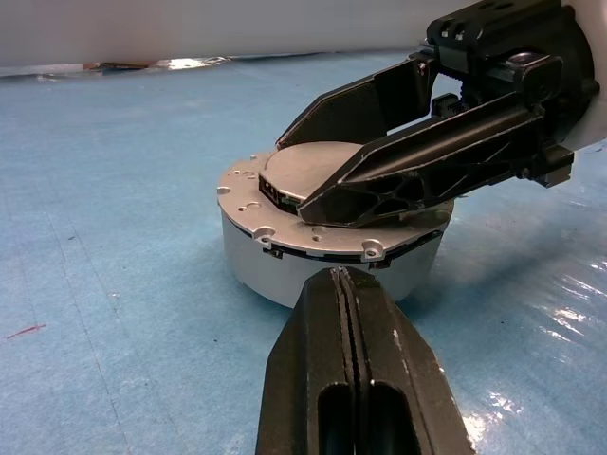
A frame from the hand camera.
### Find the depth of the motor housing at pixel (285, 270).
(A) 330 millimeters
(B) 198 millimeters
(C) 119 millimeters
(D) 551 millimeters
(C) 119 millimeters

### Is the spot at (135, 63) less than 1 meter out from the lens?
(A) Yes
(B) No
(A) Yes

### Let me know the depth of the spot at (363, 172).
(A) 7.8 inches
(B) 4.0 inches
(B) 4.0 inches

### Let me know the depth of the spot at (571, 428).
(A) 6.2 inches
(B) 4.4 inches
(B) 4.4 inches

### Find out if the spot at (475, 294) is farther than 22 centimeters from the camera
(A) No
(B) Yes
(A) No

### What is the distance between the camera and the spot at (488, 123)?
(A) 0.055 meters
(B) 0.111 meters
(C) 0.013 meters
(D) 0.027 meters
(B) 0.111 meters

